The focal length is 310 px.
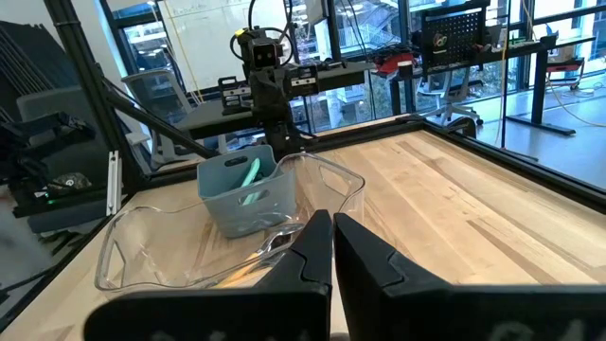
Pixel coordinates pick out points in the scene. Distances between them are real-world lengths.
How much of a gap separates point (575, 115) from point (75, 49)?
3945mm

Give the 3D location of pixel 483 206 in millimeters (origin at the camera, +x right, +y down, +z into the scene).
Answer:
(240, 51, 419)

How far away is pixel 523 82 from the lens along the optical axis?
3.740m

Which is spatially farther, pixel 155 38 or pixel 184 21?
pixel 155 38

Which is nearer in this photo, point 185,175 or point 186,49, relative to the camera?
point 185,175

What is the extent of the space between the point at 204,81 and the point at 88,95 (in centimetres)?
270.4

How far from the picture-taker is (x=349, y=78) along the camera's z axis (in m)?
1.125

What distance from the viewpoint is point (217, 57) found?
3.104m

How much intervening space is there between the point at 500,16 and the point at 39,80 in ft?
12.198

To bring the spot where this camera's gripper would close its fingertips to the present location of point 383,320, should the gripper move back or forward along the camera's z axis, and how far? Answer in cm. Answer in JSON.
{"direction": "back", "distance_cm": 5.1}

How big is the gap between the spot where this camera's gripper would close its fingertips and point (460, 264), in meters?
0.279

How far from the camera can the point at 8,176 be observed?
26.68 inches

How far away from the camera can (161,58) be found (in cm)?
334.8

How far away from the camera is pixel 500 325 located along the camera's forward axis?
0.118ft

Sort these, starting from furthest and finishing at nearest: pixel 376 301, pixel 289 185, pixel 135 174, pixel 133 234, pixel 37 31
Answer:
pixel 37 31 > pixel 135 174 > pixel 133 234 > pixel 289 185 > pixel 376 301

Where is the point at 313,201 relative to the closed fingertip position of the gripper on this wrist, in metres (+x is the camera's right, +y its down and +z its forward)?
(-0.002, 0.034, 0.411)

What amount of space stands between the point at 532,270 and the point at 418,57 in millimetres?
2543

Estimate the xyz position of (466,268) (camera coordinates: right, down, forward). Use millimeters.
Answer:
(166, 104, 321)

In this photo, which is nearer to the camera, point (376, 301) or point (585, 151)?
point (376, 301)

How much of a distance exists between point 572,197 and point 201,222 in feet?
1.805

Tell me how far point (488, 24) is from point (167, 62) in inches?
121.66

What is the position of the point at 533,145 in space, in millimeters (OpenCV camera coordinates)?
(1935, -213, 2616)

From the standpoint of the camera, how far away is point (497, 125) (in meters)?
3.198

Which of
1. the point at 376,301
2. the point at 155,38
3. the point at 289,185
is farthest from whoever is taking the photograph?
the point at 155,38

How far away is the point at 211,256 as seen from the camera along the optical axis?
42.8cm

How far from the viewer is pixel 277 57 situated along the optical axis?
0.578 m

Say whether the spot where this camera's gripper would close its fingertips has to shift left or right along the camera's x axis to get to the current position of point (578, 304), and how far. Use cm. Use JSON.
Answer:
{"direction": "right", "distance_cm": 2.1}
